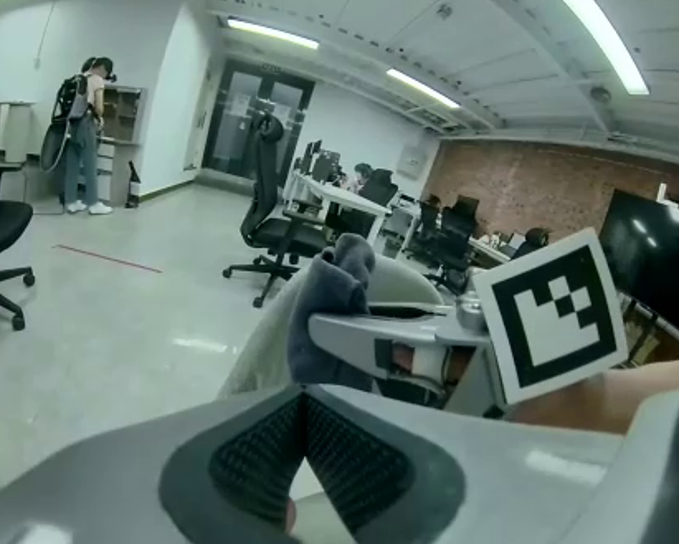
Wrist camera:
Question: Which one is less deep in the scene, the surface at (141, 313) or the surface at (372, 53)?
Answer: the surface at (141, 313)

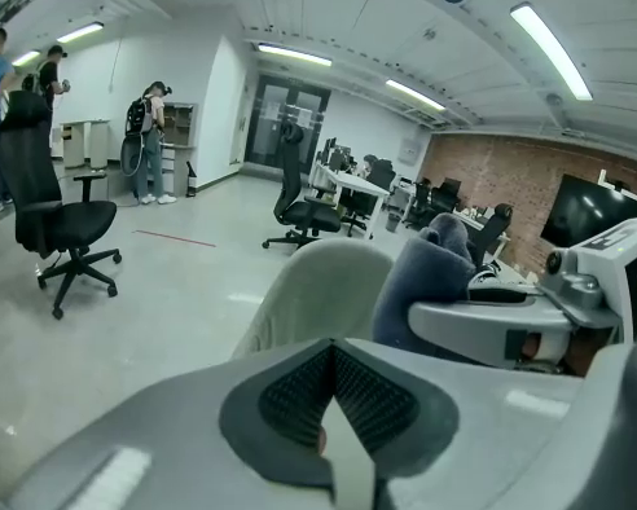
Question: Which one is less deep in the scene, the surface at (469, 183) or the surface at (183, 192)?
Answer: the surface at (183, 192)

